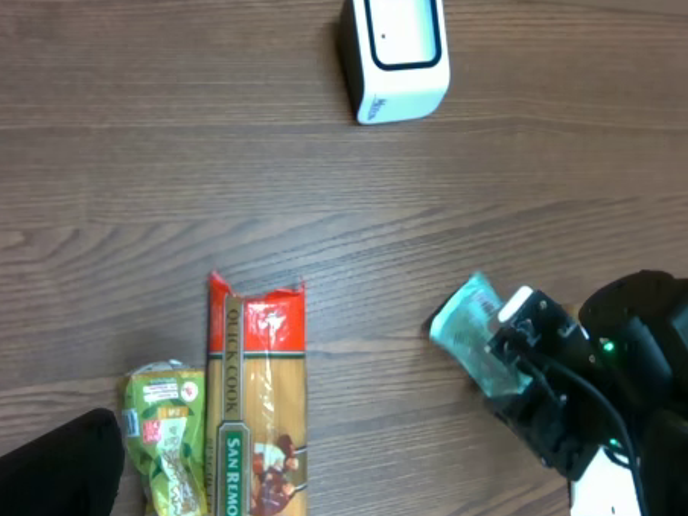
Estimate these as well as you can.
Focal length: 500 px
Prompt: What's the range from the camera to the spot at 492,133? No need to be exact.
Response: 54 cm from the camera.

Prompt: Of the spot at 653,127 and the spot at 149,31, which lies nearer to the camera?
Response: the spot at 149,31

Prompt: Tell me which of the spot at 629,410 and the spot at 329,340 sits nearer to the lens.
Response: The spot at 629,410.

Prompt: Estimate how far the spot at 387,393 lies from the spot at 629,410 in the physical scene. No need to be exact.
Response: About 21 cm.

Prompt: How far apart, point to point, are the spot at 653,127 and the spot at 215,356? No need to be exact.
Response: Estimated: 59 cm.

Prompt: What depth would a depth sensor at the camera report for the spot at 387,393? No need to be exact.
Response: 45 cm or so.

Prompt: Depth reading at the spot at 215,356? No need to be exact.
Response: Estimated at 40 cm.

